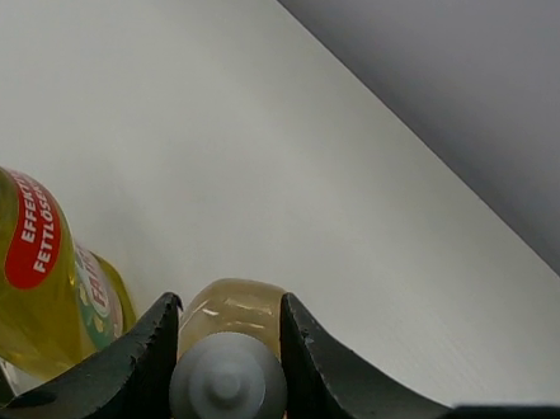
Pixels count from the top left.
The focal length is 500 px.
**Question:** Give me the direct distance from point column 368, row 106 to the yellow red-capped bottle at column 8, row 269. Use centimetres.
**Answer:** Approx. 30.4 centimetres

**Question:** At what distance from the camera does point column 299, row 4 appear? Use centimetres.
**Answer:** Approx. 45.8 centimetres

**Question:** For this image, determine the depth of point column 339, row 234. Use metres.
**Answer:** Approx. 0.341 metres

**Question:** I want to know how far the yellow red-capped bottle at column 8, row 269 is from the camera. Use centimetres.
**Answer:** Approx. 14.6 centimetres

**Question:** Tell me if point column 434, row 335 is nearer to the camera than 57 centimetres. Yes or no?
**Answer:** Yes

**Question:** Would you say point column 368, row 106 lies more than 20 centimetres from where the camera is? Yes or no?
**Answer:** Yes

